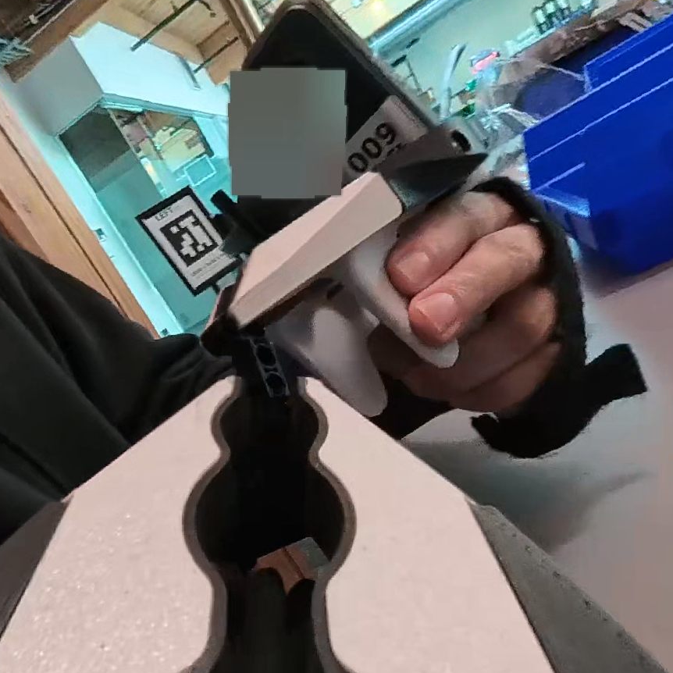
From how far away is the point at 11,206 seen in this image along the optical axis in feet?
2.47

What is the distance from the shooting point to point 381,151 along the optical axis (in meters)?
0.29

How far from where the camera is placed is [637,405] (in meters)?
0.31

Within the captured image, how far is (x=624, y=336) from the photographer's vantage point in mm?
381

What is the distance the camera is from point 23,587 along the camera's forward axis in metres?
0.07

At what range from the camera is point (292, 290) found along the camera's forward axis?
0.531 ft

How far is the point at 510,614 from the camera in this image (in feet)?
0.25

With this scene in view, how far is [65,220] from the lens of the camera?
850mm
